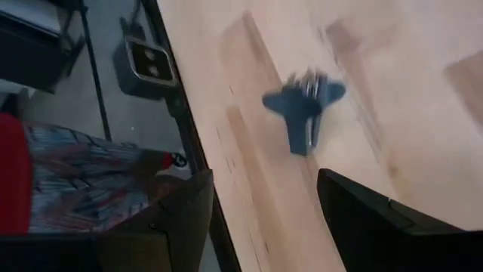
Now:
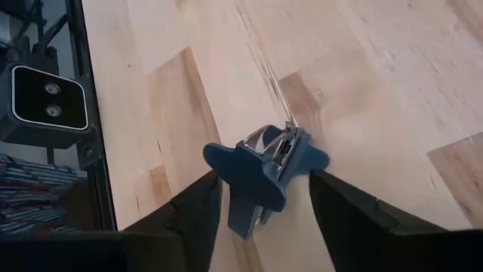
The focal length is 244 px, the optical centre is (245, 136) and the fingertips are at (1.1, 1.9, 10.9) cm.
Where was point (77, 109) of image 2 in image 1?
[166, 69]
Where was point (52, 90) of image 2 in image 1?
[149, 56]
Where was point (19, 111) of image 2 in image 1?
[137, 71]
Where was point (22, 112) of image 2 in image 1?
[138, 71]
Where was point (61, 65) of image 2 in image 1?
[146, 37]
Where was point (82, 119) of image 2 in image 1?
[169, 75]
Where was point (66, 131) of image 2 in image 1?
[163, 84]
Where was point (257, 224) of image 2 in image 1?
[310, 145]
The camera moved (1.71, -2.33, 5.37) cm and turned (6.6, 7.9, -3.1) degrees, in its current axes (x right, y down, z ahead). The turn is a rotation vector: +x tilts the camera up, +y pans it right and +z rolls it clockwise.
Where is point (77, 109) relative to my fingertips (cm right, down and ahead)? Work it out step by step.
Same point in image 1: (166, 69)
Lens distortion: small
Corrected for the turn = (166, 69) rotated by (-6.6, -7.9, 3.1) degrees = (133, 90)
Parallax in x = 133 − 77 = 56 px
Pixels from centre = 133 − 245 = -112 px
Depth = (focal length × move right − pixels from centre × move ahead) ÷ parallax = (244 × 1.71 − (-112) × 5.37) ÷ 56 = (417.24 − (-601.44)) ÷ 56 = 1018.68 ÷ 56 = 18.2 cm
Right of the camera ≈ -12.7 cm
Down from the camera ≈ -2.0 cm
From the fingertips = (right, down, depth) − fingertips = (-12.7, -2.0, 18.2) − (1.1, 1.9, 10.9) = (-13.8, -3.9, 7.3) cm
Between the fingers? no
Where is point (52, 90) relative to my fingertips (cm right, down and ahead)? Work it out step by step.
Same point in image 1: (149, 56)
Lens distortion: small
Corrected for the turn = (149, 56) rotated by (-6.6, -7.9, 3.1) degrees = (116, 76)
Parallax in x = 116 − 52 = 64 px
Pixels from centre = 116 − 245 = -129 px
Depth = (focal length × move right − pixels from centre × move ahead) ÷ parallax = (244 × 1.71 − (-129) × 5.37) ÷ 64 = (417.24 − (-692.73)) ÷ 64 = 1109.97 ÷ 64 = 17.3 cm
Right of the camera ≈ -13.9 cm
Down from the camera ≈ -3.3 cm
From the fingertips = (right, down, depth) − fingertips = (-13.9, -3.3, 17.3) − (1.1, 1.9, 10.9) = (-15.0, -5.2, 6.4) cm
Between the fingers? no
